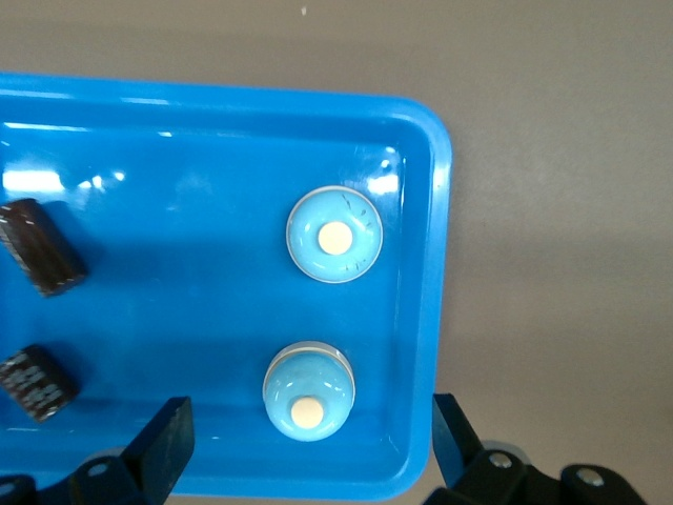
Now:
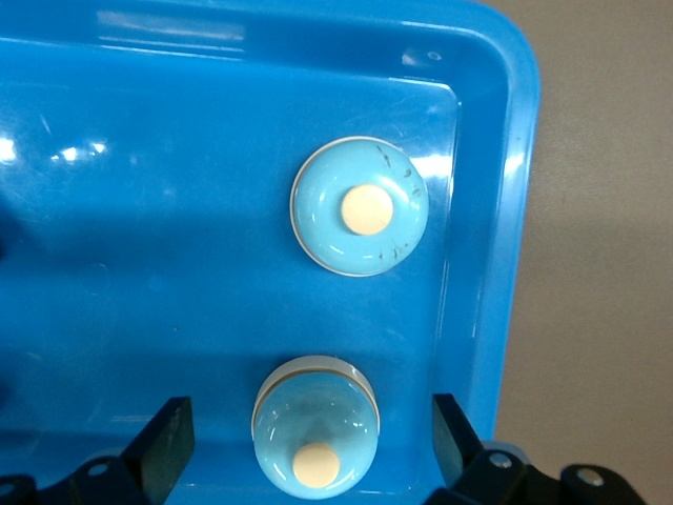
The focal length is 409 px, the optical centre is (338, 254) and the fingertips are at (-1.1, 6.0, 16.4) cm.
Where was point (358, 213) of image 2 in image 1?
[329, 240]
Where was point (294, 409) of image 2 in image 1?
[292, 377]
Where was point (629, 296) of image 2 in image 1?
[537, 292]
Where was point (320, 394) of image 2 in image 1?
[311, 366]
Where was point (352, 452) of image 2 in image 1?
[333, 406]
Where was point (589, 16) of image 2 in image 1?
[494, 95]
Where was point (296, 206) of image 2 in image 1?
[290, 236]
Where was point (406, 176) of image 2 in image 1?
[362, 214]
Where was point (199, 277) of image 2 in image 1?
[224, 285]
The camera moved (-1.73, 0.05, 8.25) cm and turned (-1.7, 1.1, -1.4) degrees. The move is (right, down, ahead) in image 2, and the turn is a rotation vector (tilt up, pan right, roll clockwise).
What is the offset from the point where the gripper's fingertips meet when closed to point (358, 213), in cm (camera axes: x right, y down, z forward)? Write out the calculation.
Match in image 1: (329, 240)
Lens distortion: small
With the camera's turn undone = (329, 240) rotated by (1.7, -1.1, 1.4) degrees = (322, 228)
Shift in x = 322 - 358 = -36 px
Pixels from centre = 322 - 338 = -16 px
Depth = (focal length * move right - pixels from centre * move ahead) / shift = (409 * (-1.73) - (-16) * 8.25) / (-36) = (-707.57 - (-132)) / (-36) = -575.57 / (-36) = 16.0 cm
Right of the camera = (x - centre x) * depth / focal length = (358 - 338) * 16.0 / 409 = 0.8 cm
Down from the camera = (y - centre y) * depth / focal length = (213 - 254) * 16.0 / 409 = -1.6 cm
Offset = (right, down, depth) - fingertips = (0.8, -1.6, 16.0) - (-1.1, 6.0, 16.4) = (1.9, -7.6, -0.4) cm
Would the fingertips close on that exact spot? no
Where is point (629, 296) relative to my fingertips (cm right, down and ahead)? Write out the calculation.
Match in image 1: (537, 292)
Lens distortion: small
With the camera's turn undone = (537, 292) rotated by (1.7, -1.1, 1.4) degrees = (526, 284)
Shift in x = 526 - 629 = -103 px
Pixels from centre = 526 - 338 = 188 px
Depth = (focal length * move right - pixels from centre * move ahead) / shift = (409 * (-1.73) - 188 * 8.25) / (-103) = (-707.57 - 1551) / (-103) = -2258.57 / (-103) = 21.9 cm
Right of the camera ~ 15.8 cm
Down from the camera ~ 2.3 cm
Offset = (right, down, depth) - fingertips = (15.8, 2.3, 21.9) - (-1.1, 6.0, 16.4) = (16.9, -3.7, 5.5) cm
Would the fingertips close on that exact spot? no
